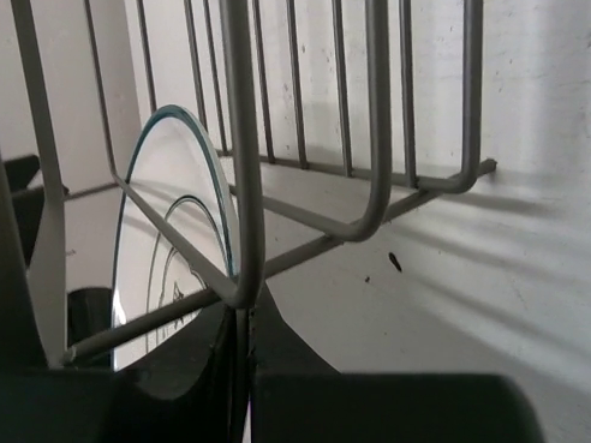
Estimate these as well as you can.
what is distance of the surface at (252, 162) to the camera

The depth is 7.7 cm.

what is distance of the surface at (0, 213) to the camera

The depth is 6.1 cm.

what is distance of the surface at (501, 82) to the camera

The depth is 11.7 cm.

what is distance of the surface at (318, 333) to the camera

The depth is 23.2 cm.

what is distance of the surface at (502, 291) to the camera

The depth is 12.7 cm.

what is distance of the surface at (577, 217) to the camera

The depth is 10.5 cm.

